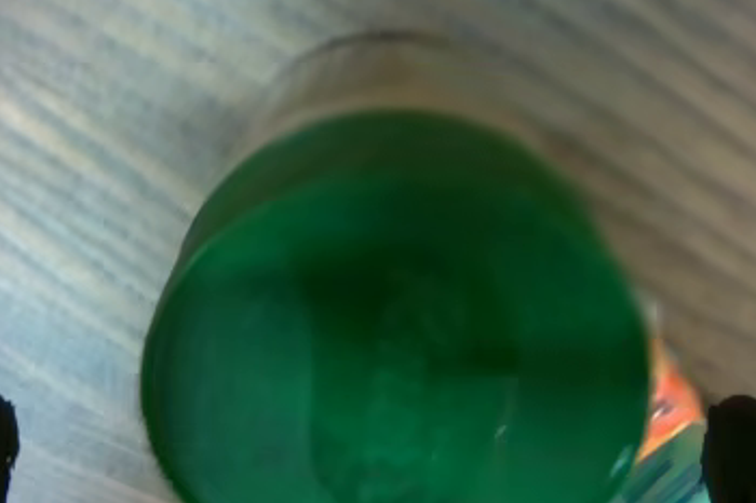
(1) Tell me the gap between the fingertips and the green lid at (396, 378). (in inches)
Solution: It measures 0.8 inches.
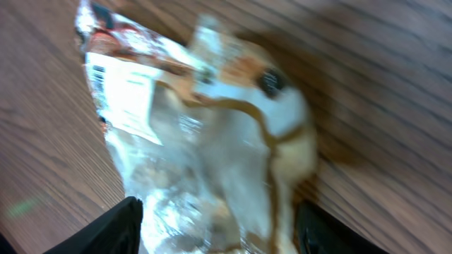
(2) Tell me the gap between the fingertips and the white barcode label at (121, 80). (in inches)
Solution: It measures 3.2 inches.
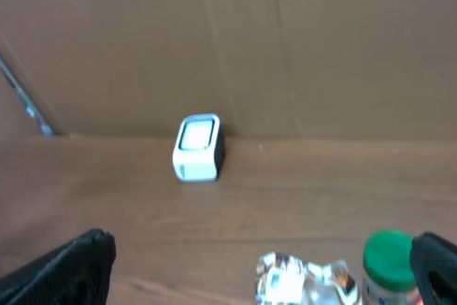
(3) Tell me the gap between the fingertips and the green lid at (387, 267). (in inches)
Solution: It measures 11.3 inches.
